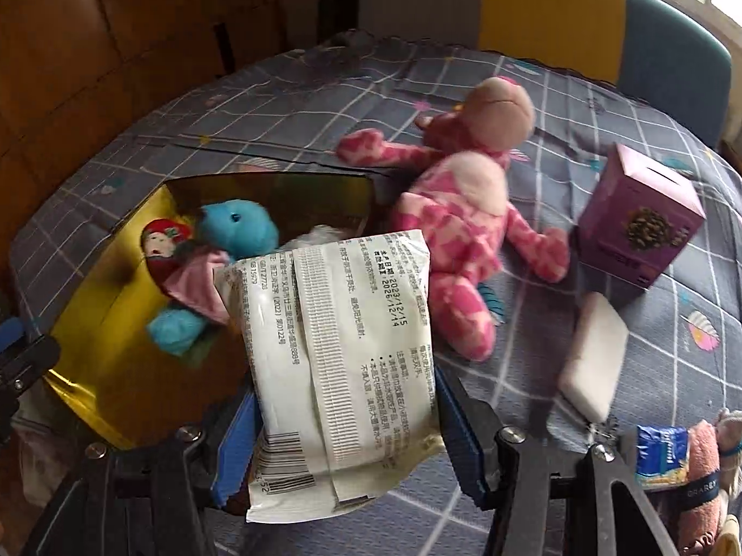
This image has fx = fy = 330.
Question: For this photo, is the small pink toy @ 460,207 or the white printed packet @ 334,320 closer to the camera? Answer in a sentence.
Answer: In the comparison between the small pink toy @ 460,207 and the white printed packet @ 334,320, the closer to the camera is the white printed packet.

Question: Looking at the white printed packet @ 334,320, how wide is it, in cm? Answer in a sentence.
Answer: The breadth of the white printed packet @ 334,320 is about 5.6 cm.

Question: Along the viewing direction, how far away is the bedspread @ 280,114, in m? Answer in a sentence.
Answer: From where the picture was taken, the bedspread @ 280,114 is about 0.526 m away.

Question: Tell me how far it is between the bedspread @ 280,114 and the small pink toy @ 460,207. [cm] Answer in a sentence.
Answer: The bedspread @ 280,114 and the small pink toy @ 460,207 are 43.7 cm apart.

